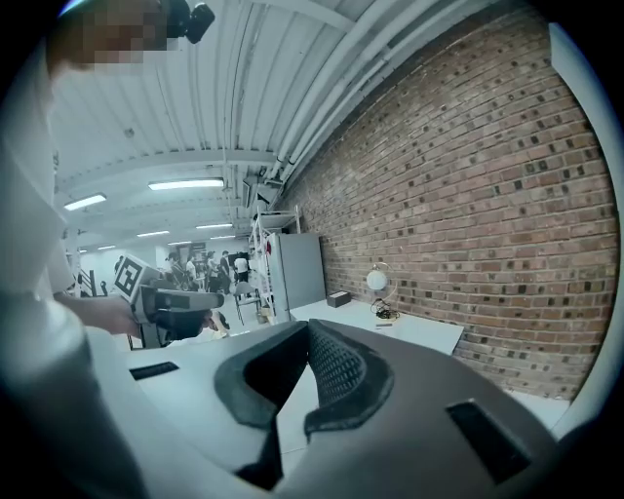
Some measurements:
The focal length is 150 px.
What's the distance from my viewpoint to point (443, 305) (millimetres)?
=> Its depth is about 664 mm.
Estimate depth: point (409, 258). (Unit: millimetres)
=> The depth is 872 mm.
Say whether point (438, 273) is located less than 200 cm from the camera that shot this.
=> Yes.
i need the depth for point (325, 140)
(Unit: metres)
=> 1.531 m or so.
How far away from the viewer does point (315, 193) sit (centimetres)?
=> I'd estimate 187.3 cm.
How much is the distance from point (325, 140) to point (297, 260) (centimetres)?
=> I get 145.9 cm.
